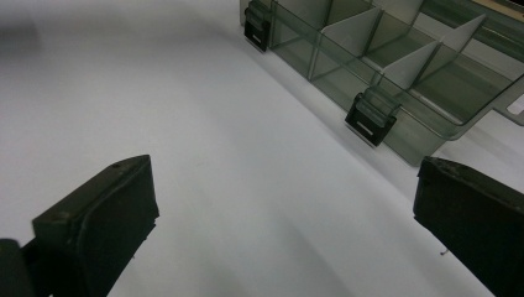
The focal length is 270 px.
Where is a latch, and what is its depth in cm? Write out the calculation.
Pixel: (370, 119)
Opposite edges: (354, 102), (391, 127)
Size in the image = sqrt((391 - 354)^2 + (127 - 102)^2) = 45 px
Real size ≈ 2.6 cm
Depth = focal length * real size / size in the image = 270 * 2.6 / 45 = 15.6 cm
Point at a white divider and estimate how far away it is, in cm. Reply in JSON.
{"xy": [347, 32], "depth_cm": 19.1}
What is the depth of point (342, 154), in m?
0.17
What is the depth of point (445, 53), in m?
0.18
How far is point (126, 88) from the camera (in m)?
0.19
